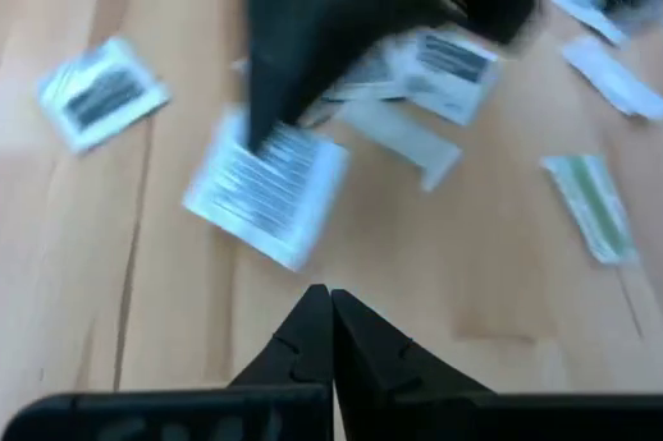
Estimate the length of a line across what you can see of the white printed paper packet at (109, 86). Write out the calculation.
Physical size ≈ 5.4 cm
Opposite edges: (53, 122), (142, 66)
Apparent size = √((142 - 53)² + (122 - 66)²) = 105 px
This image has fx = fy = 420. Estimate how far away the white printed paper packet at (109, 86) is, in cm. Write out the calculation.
Depth = focal length × physical size / apparent size = 420 × 5.4 / 105 = 21.6 cm
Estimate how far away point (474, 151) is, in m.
0.20
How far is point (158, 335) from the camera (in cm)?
16.5
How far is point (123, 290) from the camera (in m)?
0.17
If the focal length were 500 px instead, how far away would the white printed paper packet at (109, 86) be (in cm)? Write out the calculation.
Depth = focal length × physical size / apparent size = 500 × 5.4 / 105 = 25.7 cm
